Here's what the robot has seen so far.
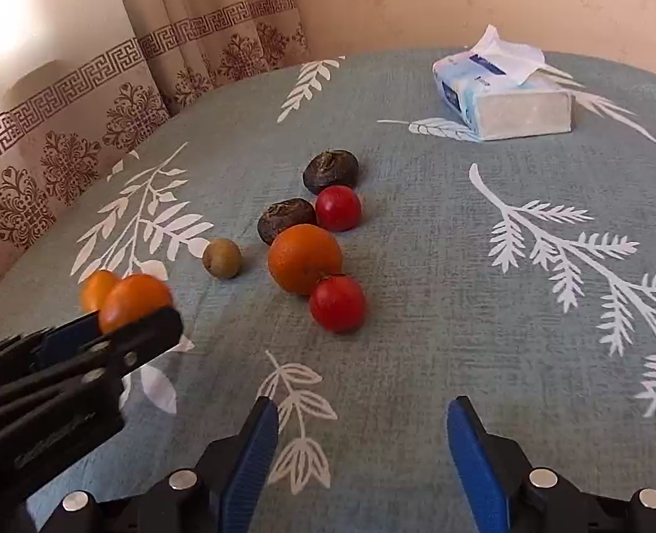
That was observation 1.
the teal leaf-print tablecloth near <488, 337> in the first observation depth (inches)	6.4
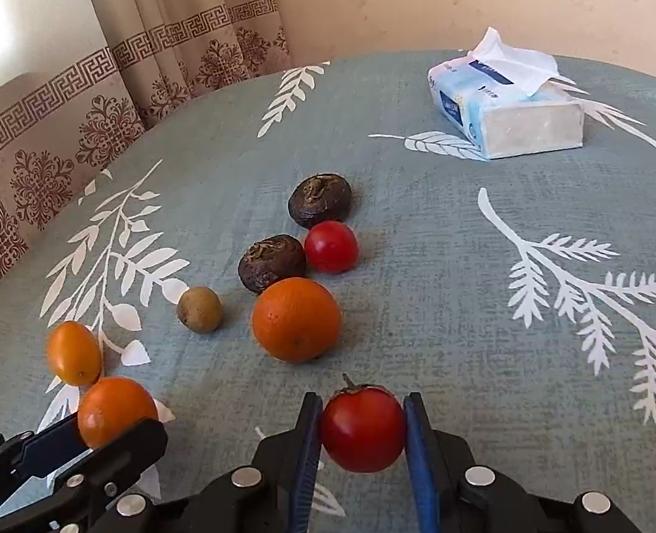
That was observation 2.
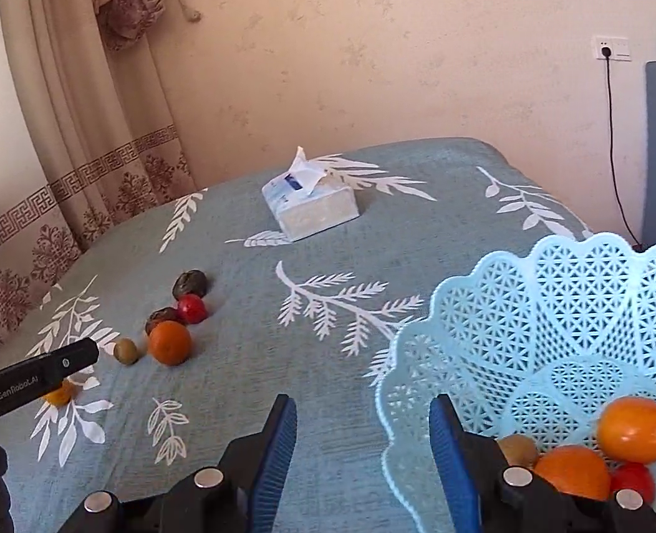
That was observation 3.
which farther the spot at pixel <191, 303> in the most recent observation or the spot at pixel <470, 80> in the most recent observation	spot at pixel <470, 80> in the most recent observation
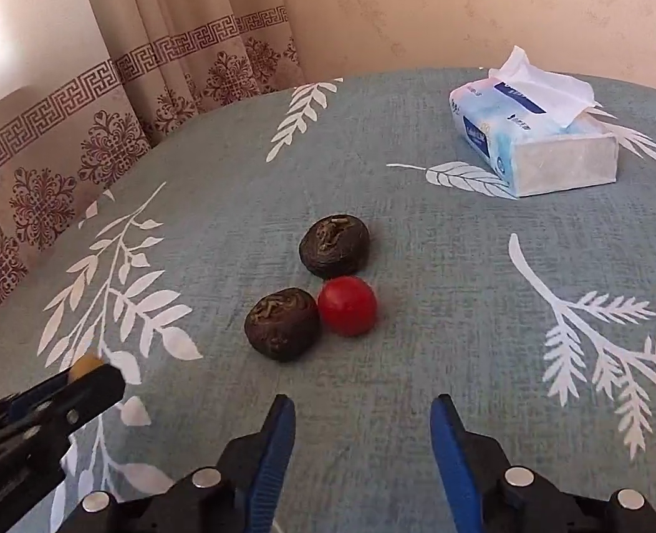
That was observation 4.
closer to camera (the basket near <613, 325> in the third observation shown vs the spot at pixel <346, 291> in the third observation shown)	basket near <613, 325> in the third observation shown
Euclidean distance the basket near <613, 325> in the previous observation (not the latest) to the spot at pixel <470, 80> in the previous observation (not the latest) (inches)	44.1
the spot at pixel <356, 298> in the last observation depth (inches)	7.1
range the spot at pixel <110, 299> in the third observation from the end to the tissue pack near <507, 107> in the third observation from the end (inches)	12.6
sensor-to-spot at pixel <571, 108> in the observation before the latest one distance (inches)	41.9
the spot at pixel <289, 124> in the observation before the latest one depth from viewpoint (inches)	46.6
